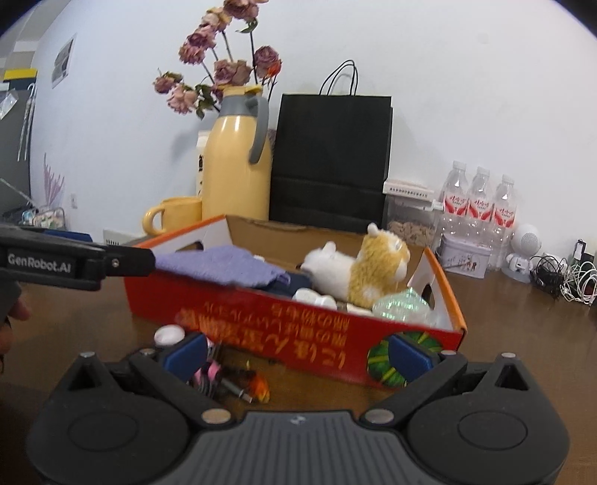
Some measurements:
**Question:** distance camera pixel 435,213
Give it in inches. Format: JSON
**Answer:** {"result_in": 19.0}

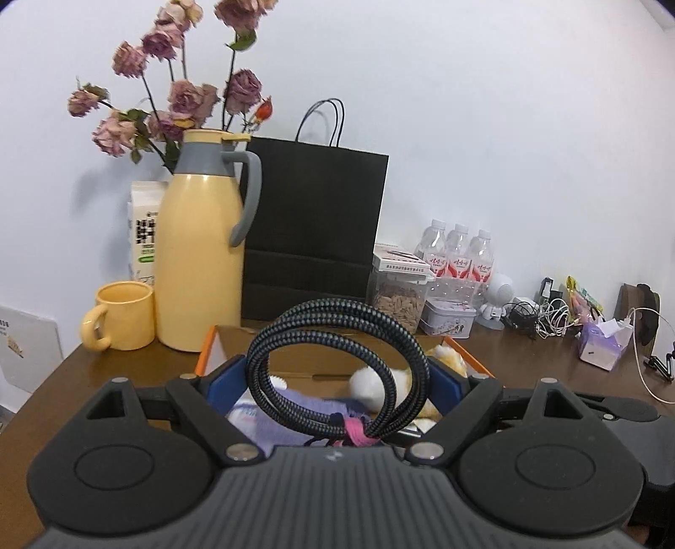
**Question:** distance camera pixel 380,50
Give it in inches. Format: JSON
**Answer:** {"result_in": 21.7}

